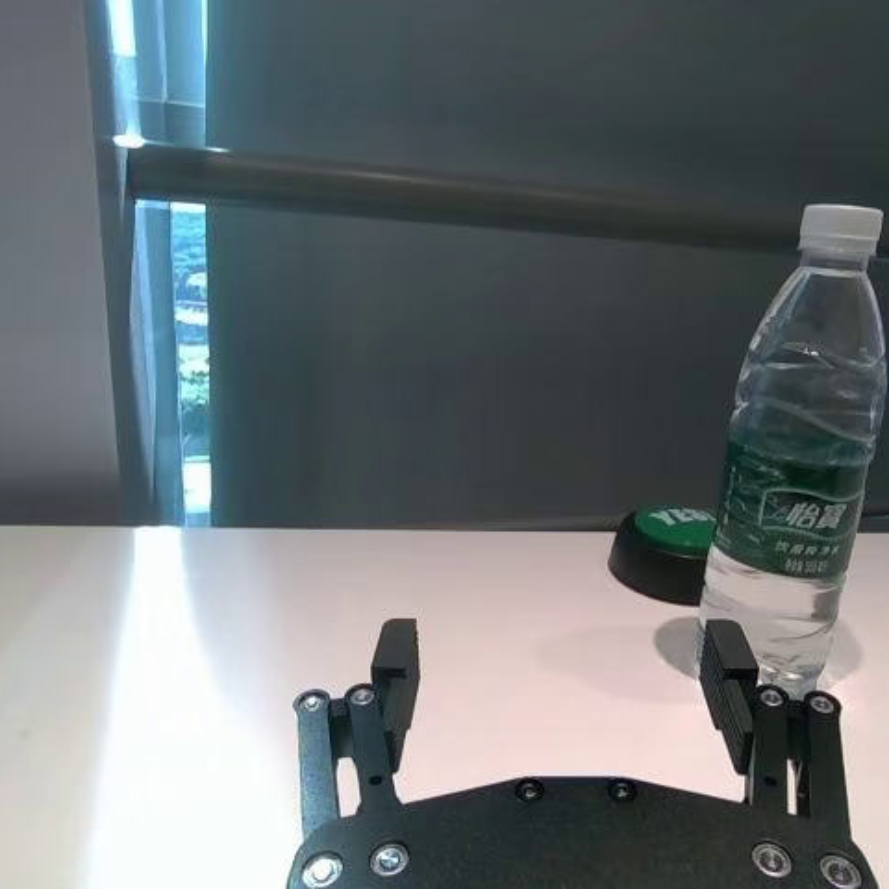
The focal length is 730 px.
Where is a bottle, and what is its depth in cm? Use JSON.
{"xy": [808, 415], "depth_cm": 29.8}
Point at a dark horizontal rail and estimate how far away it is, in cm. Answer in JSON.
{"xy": [162, 171], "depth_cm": 57.2}
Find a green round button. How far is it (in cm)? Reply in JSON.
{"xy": [675, 528], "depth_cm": 44.7}
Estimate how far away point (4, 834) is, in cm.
23.6
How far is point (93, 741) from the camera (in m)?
0.279
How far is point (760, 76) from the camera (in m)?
0.982
